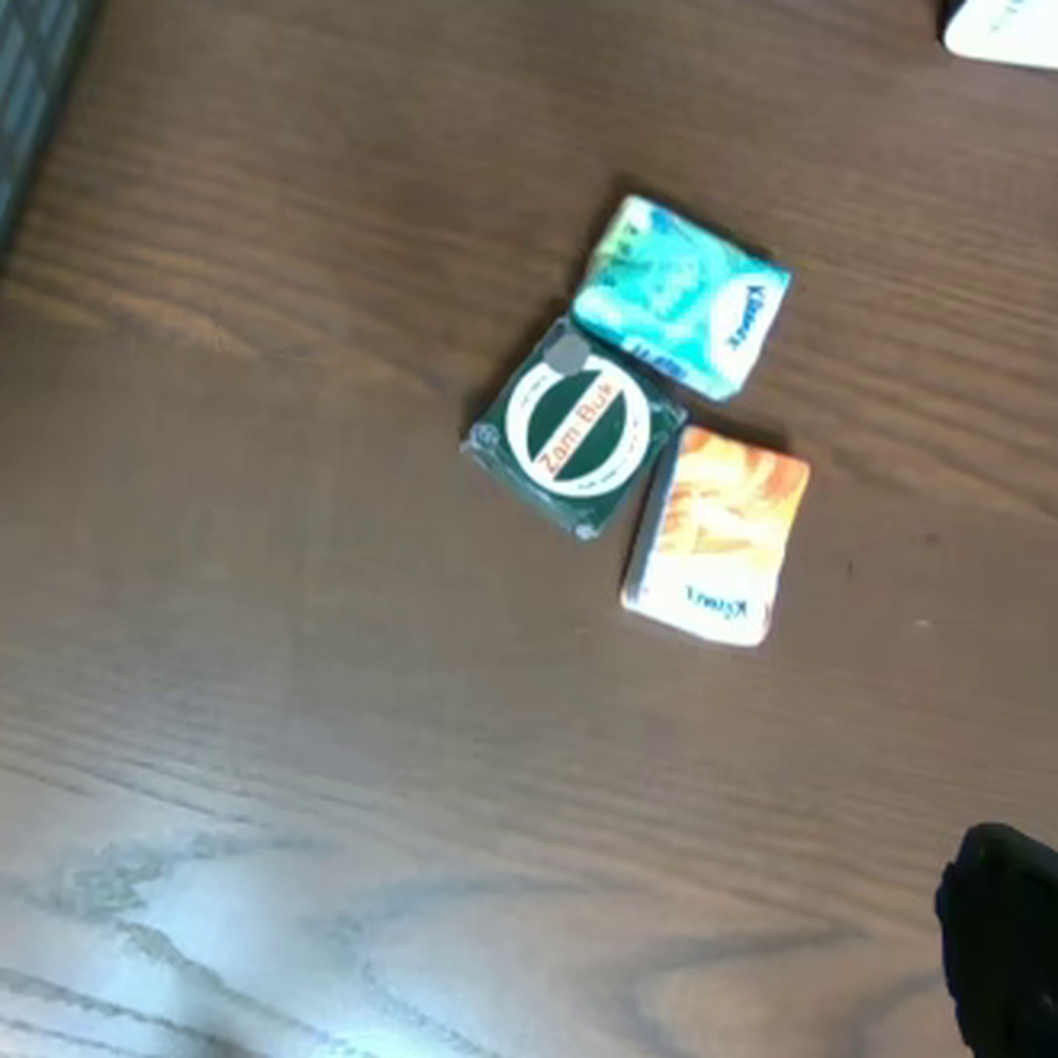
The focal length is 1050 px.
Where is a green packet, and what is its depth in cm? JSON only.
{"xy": [567, 438], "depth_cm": 40.1}
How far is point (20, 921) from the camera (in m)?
0.395
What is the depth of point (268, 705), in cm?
40.9
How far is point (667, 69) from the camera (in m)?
0.445
